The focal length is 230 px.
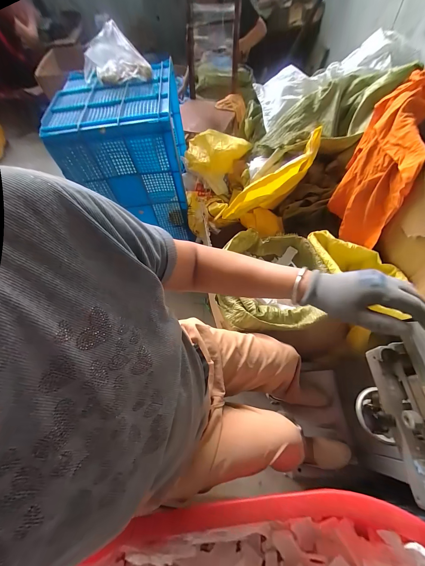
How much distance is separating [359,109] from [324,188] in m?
0.369

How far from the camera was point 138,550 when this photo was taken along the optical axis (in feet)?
1.440

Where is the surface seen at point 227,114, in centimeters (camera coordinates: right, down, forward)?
(9.5, -105.4, 143.3)

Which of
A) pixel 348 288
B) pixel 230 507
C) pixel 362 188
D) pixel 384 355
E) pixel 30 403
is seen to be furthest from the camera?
pixel 362 188

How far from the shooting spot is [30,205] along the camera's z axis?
0.608 ft

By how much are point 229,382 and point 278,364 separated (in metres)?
0.140

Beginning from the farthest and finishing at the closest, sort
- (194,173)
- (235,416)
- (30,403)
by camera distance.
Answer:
1. (194,173)
2. (235,416)
3. (30,403)

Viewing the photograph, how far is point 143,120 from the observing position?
80.2 cm

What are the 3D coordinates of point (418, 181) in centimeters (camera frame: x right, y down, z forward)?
(53.8, -26.4, 59.7)

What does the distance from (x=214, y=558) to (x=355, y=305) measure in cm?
62.1

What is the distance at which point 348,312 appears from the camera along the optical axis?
297 millimetres

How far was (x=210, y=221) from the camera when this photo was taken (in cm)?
112.4

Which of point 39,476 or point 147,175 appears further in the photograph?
point 147,175

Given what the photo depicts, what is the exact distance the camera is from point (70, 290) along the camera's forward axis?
0.202 m

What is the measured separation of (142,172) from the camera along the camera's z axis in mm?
983

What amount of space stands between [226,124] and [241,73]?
0.564 metres

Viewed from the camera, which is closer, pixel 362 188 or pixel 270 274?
pixel 270 274

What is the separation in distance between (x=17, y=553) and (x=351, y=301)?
38.4cm

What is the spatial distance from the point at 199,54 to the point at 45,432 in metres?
2.185

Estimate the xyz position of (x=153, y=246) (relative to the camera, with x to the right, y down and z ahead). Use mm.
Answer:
(-76, -46, 294)

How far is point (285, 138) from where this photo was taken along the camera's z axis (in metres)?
1.088

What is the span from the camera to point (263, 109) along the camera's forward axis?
3.855ft

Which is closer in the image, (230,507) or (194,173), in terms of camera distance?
(230,507)
